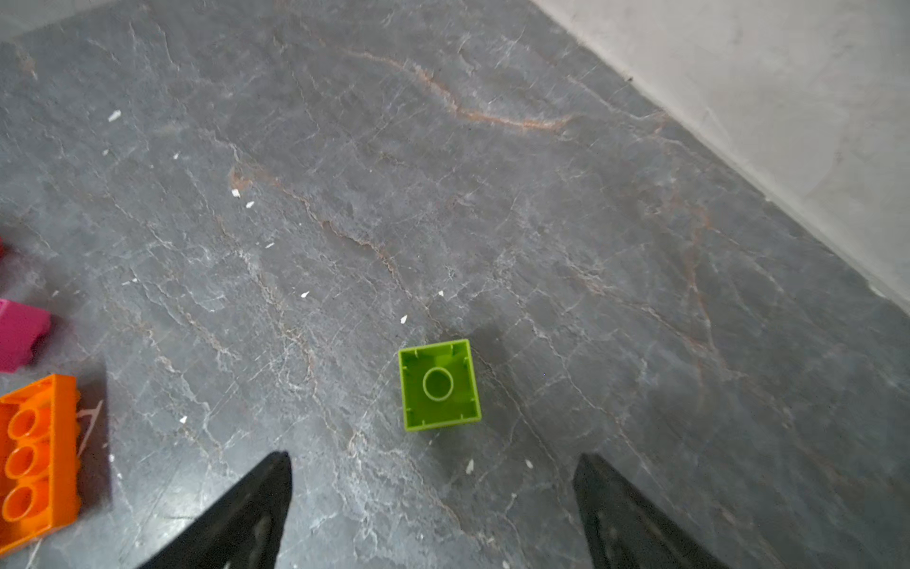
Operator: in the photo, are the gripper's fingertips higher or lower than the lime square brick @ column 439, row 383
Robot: In the photo, the gripper's fingertips appear lower than the lime square brick @ column 439, row 383.
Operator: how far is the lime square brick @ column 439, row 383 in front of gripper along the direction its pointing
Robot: Close to 1.7 in.
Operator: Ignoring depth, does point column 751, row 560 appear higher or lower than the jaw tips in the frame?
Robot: Point column 751, row 560 is lower in the frame.
